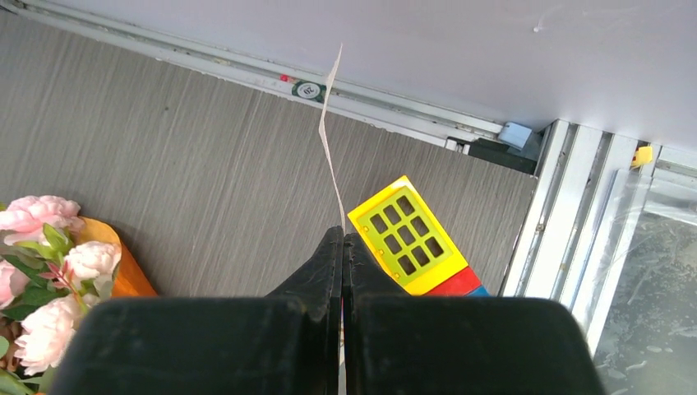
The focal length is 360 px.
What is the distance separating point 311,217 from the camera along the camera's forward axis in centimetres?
36.3

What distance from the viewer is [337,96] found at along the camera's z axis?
1.348 ft

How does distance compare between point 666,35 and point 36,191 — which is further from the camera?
point 36,191

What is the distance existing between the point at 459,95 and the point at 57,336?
0.43m

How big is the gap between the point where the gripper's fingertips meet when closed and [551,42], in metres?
0.19

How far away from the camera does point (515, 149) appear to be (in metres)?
0.38

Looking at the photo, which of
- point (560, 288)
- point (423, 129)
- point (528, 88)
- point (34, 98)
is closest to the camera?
point (528, 88)

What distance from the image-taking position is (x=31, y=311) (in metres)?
0.33

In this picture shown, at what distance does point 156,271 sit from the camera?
387 millimetres

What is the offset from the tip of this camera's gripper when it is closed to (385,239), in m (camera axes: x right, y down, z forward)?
(0.034, 0.020, 0.168)

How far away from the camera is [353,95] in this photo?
41.3cm

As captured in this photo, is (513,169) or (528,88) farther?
(513,169)

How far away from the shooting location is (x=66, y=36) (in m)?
0.42

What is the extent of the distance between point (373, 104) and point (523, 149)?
0.17 metres

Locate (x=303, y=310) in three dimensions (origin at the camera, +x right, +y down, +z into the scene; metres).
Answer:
(-0.005, 0.013, 0.040)

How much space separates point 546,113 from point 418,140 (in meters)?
0.12

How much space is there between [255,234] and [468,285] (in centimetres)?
21.5

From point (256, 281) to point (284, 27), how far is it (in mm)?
248

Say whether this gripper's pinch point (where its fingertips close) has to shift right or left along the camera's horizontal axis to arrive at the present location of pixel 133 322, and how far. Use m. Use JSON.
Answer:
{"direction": "left", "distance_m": 0.017}

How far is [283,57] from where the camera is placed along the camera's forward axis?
39.5 centimetres

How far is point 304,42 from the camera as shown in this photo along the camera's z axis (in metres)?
0.34

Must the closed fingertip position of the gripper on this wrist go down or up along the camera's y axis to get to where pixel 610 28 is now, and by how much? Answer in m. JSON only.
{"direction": "up", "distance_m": 0.111}

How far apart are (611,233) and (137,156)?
0.49m

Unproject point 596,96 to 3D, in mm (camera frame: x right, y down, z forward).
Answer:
(188, -78, 269)

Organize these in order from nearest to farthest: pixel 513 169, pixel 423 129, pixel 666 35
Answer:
pixel 666 35 → pixel 513 169 → pixel 423 129

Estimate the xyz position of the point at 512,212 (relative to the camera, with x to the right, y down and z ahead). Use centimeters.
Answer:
(15.2, 1.3, 33.2)

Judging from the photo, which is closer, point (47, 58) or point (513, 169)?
point (513, 169)
